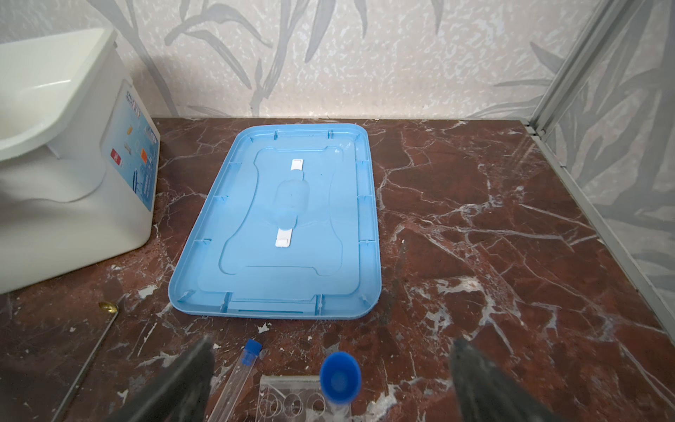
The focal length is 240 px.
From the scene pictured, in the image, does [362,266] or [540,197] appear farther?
[540,197]

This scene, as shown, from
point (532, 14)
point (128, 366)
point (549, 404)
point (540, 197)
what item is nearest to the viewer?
point (549, 404)

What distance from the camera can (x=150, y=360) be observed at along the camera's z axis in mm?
245

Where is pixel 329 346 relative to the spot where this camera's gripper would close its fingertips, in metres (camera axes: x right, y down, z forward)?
(0.002, 0.078, 0.150)

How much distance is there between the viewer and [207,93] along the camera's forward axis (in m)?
0.535

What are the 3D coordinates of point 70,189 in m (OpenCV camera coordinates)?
(-0.253, -0.022, 0.233)

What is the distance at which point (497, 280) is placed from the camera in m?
0.276

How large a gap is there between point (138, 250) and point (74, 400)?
6.19 inches

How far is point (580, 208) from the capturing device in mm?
331

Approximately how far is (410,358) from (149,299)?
30.2cm

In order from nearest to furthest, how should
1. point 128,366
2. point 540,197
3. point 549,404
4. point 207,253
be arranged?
point 549,404 → point 128,366 → point 207,253 → point 540,197

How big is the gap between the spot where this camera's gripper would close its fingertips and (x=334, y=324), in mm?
175

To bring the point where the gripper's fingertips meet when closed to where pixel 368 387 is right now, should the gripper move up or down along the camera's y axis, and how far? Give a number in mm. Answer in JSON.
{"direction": "down", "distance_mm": 103}

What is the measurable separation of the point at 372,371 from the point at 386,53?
479 millimetres

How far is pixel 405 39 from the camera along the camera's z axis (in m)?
0.426

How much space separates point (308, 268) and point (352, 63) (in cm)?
38.4

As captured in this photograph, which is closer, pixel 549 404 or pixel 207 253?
pixel 549 404

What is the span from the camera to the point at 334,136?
450 mm

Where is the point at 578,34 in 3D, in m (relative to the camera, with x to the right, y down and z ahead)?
(0.414, -0.277, 0.394)

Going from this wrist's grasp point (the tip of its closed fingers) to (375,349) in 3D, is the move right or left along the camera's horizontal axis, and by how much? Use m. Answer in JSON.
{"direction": "right", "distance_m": 0.049}

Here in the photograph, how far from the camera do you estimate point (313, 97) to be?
51.6 centimetres

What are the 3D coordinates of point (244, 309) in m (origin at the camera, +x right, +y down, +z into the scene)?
(-0.094, 0.102, 0.265)

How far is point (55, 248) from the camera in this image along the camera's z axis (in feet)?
0.897

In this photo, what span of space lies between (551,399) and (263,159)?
1.479 feet

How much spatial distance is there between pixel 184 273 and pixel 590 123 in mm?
666

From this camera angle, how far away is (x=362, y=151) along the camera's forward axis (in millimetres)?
417

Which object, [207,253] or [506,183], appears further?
[506,183]
